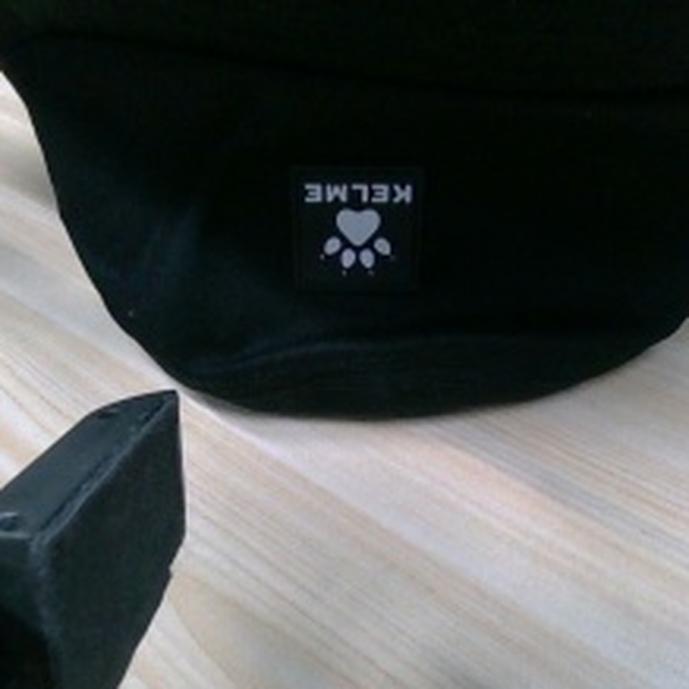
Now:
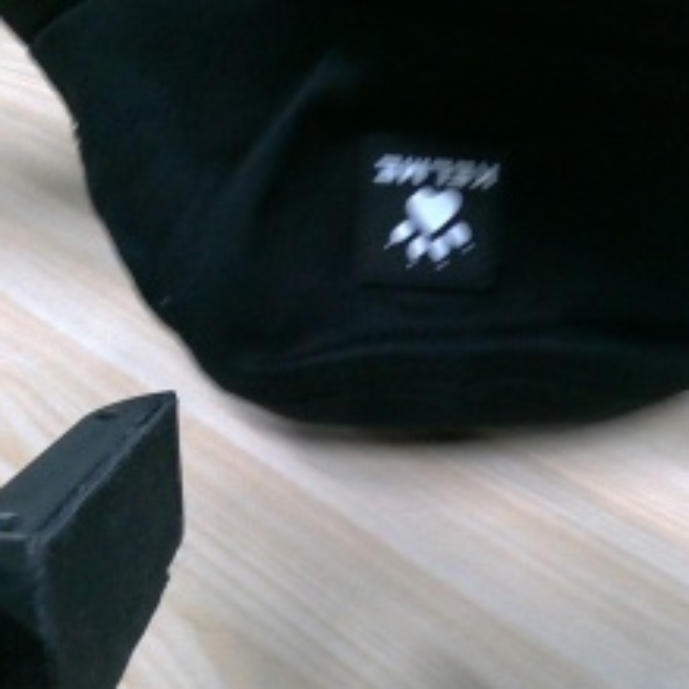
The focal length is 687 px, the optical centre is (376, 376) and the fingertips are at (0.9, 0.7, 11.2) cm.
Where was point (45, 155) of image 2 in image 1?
[14, 139]
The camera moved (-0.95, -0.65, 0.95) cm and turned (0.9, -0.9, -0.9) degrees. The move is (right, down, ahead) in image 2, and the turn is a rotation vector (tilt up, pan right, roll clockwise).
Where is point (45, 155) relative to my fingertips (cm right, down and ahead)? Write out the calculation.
Same point in image 1: (14, 139)
Lens distortion: small, but the point shifts too little to triangulate reliably
Depth ~ 30.1 cm
Right of the camera ~ -14.6 cm
Down from the camera ~ -9.8 cm
Offset = (right, down, depth) - fingertips = (-14.6, -9.8, 30.1) - (0.9, 0.7, 11.2) = (-15.5, -10.5, 18.9) cm
Is that point where the fingertips would close? no
